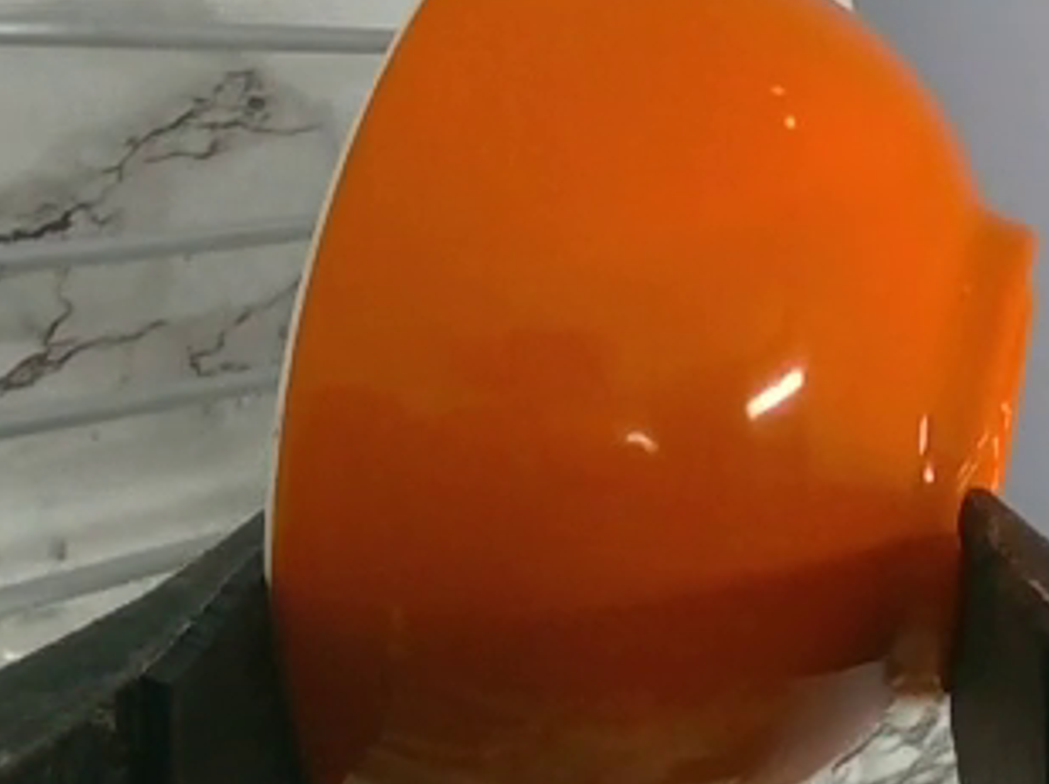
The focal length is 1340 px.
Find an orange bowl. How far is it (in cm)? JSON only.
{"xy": [633, 402], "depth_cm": 11.1}
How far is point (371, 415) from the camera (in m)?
0.109
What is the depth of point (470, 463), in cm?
10.9
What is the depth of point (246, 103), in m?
0.235
